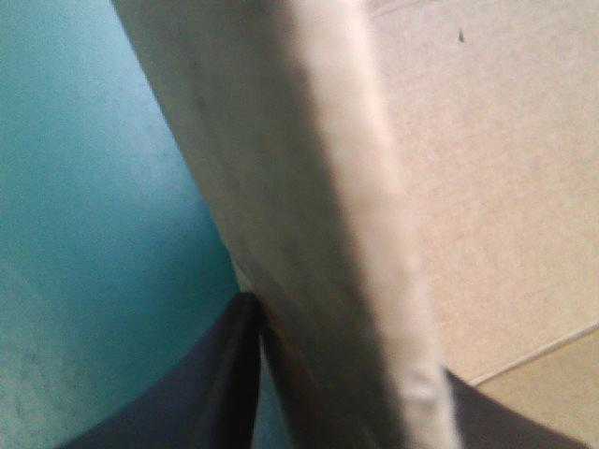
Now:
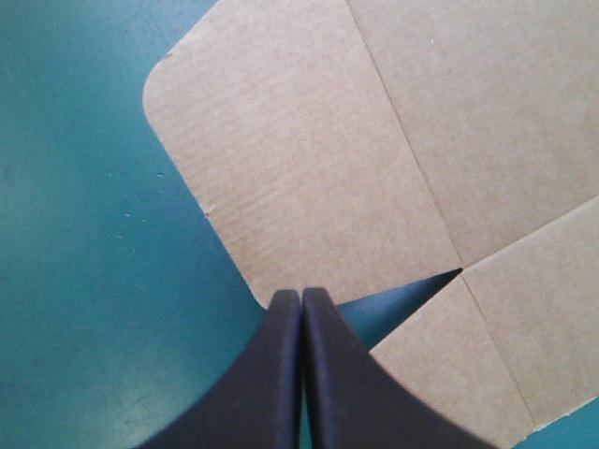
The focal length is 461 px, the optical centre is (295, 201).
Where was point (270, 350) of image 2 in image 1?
on the gripper
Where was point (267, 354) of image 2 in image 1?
on the gripper
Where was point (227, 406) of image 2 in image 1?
on the gripper
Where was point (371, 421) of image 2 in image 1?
on the gripper
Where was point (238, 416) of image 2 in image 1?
on the gripper
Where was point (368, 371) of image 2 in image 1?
on the gripper
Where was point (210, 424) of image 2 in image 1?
on the gripper
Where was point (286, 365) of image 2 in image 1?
on the gripper
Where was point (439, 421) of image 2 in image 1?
on the gripper
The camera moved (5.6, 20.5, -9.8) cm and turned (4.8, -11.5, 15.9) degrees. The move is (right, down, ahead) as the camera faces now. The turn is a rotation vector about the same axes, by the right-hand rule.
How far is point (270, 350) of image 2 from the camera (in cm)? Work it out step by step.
Match in image 1: it moves with the camera, so can't triangulate
Estimated depth ~ 8.6 cm
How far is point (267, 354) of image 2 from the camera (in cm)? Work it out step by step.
Match in image 1: it moves with the camera, so can't triangulate
Estimated depth ~ 8.4 cm
